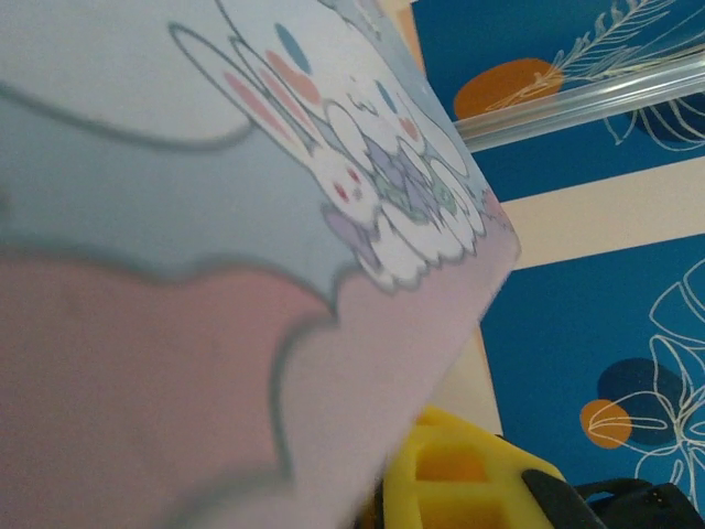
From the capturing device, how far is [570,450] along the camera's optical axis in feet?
1.88

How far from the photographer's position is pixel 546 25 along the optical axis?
0.53m

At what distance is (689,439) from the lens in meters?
0.54

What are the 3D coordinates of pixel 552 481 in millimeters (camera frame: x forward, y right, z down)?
(60, 28, 31)

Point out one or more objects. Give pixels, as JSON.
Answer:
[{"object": "pale blue patterned tin", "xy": [220, 220]}]

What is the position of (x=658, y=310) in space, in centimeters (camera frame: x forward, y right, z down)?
(58.7, 41.7, 6.4)

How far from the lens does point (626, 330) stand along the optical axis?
0.59 meters

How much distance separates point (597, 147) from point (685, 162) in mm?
118

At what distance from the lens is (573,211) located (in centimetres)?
65.0

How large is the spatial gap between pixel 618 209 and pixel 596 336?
191 mm

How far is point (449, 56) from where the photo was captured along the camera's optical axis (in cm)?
56.1

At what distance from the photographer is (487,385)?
62.0 cm

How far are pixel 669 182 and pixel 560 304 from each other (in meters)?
0.24

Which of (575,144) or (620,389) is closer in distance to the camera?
(620,389)

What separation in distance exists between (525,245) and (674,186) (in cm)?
22.2

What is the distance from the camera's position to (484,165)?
704 mm
